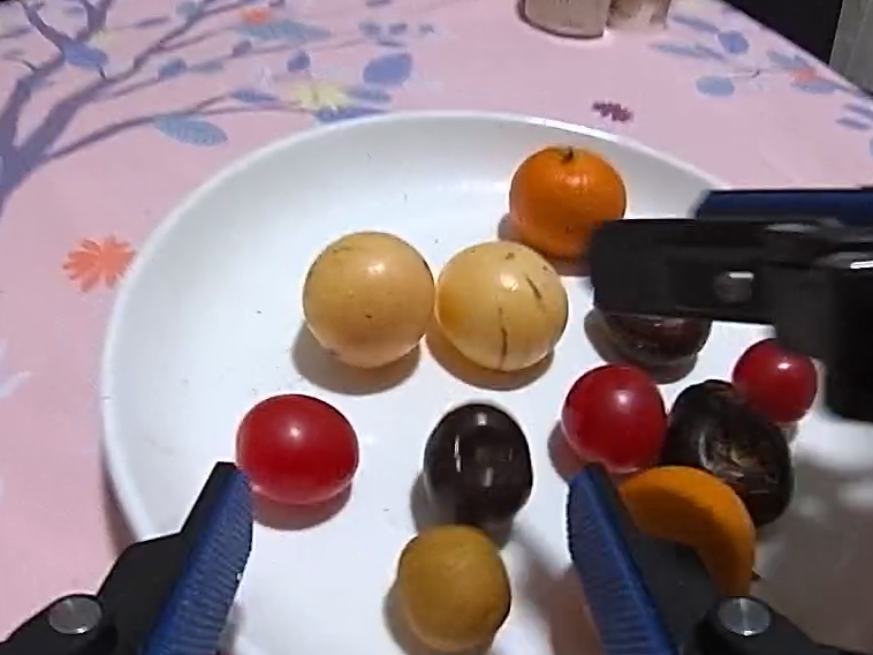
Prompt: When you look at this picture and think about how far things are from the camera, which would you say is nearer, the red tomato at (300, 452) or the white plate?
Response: the red tomato

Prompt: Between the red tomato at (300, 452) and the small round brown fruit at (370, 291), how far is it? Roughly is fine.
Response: 2 inches

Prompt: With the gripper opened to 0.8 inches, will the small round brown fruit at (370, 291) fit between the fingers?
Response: no

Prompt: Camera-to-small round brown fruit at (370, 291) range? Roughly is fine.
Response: 8 inches

